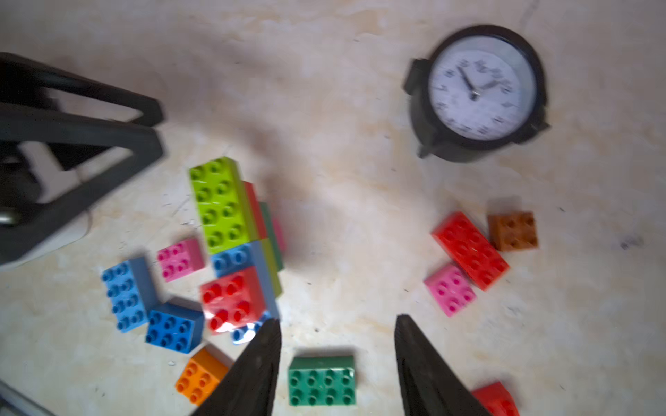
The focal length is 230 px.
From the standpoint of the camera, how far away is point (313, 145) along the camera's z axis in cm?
25.1

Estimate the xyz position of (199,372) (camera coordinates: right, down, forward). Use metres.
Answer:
(-0.133, 0.153, 0.229)

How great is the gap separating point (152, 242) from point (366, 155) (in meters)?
0.25

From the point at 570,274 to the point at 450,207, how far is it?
0.12 metres

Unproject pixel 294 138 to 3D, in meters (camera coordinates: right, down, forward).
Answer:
(-0.043, -0.067, 0.253)

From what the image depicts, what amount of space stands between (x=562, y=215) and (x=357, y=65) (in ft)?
0.81

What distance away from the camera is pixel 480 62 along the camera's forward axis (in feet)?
0.69

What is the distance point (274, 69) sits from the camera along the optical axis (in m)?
0.26

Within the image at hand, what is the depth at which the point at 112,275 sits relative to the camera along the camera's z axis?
24.0 centimetres

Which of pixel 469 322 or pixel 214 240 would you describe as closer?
pixel 214 240

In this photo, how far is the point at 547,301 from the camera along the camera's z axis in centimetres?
22.4

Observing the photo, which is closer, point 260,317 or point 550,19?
point 260,317

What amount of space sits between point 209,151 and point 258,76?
9.6cm

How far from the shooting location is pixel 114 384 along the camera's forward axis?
0.837ft

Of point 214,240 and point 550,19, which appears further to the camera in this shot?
point 550,19

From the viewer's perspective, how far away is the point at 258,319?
0.15 meters

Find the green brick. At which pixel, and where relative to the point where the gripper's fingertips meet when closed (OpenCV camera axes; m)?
(321, 379), offset (-0.013, 0.102, 0.123)

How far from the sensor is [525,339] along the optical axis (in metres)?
0.22
